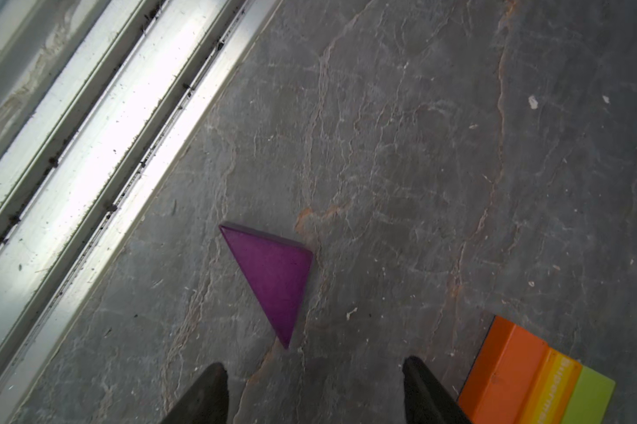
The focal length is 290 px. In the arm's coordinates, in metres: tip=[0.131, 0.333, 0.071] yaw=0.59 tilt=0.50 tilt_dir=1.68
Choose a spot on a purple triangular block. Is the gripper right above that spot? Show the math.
Purple triangular block: pixel (273, 259)
Going straight down, the gripper lands at: (295, 343)
Offset right in the picture ≈ -0.009 m
Offset up in the picture ≈ 0.035 m
Picture right, in the arm's axes = (cos(yaw), sin(yaw)) = (cos(0.59), sin(0.59)) = (0.831, 0.556)
Picture up, in the arm's axes = (-sin(yaw), cos(yaw)) = (-0.556, 0.831)
Move = offset right × picture right + offset up × picture up = -0.009 × (0.831, 0.556) + 0.035 × (-0.556, 0.831) = (-0.027, 0.024) m
Target = tip + move = (0.131, 0.333) + (-0.027, 0.024) = (0.104, 0.357) m
Distance to move = √((-0.027)² + 0.024²) = 0.036 m
Lined up (within 0.02 m)? 0.036 ≥ 0.02, so no
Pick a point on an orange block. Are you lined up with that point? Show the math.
Orange block: pixel (508, 361)
Going straight down, the gripper lands at: (295, 343)
Offset right in the picture ≈ 0.128 m
Offset up in the picture ≈ -0.027 m
Picture right, in the arm's axes = (cos(yaw), sin(yaw)) = (cos(0.59), sin(0.59)) = (0.831, 0.556)
Picture up, in the arm's axes = (-sin(yaw), cos(yaw)) = (-0.556, 0.831)
Move = offset right × picture right + offset up × picture up = 0.128 × (0.831, 0.556) + (-0.027) × (-0.556, 0.831) = (0.121, 0.049) m
Target = tip + move = (0.131, 0.333) + (0.121, 0.049) = (0.252, 0.382) m
Distance to move = √(0.121² + 0.049²) = 0.131 m
Lined up (within 0.02 m)? 0.131 ≥ 0.02, so no
